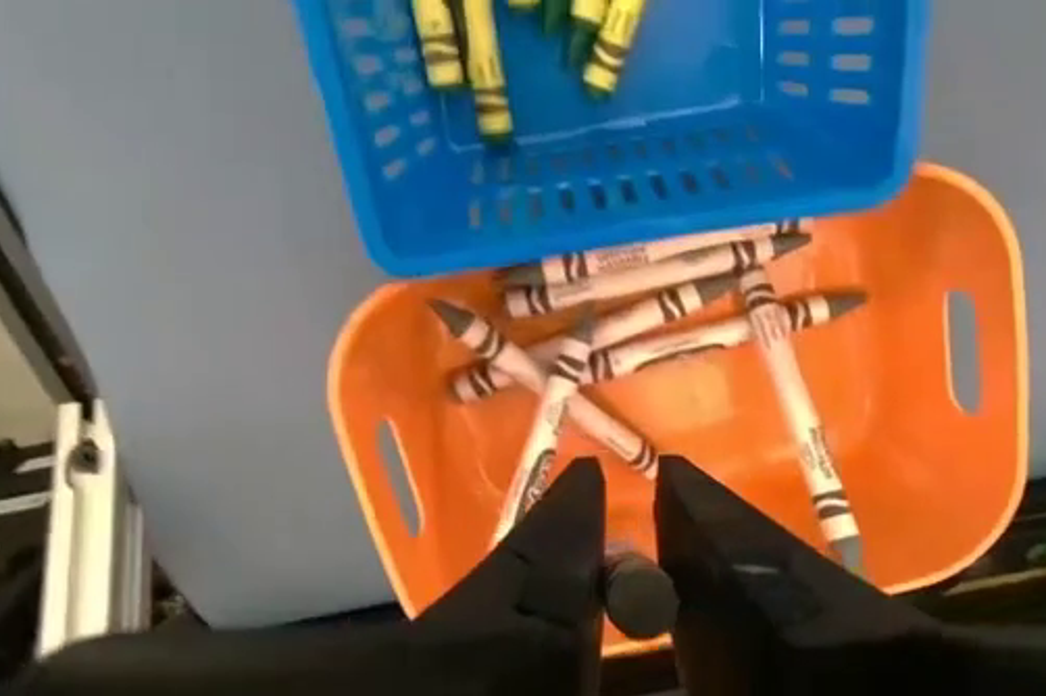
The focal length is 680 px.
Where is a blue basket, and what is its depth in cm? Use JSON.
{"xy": [753, 128], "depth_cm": 17.2}
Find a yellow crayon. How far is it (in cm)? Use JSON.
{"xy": [601, 73], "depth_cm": 16.8}
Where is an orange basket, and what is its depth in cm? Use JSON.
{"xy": [930, 455], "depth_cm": 18.6}
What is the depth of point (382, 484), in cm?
16.5
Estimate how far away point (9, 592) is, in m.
0.283
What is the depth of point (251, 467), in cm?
22.4
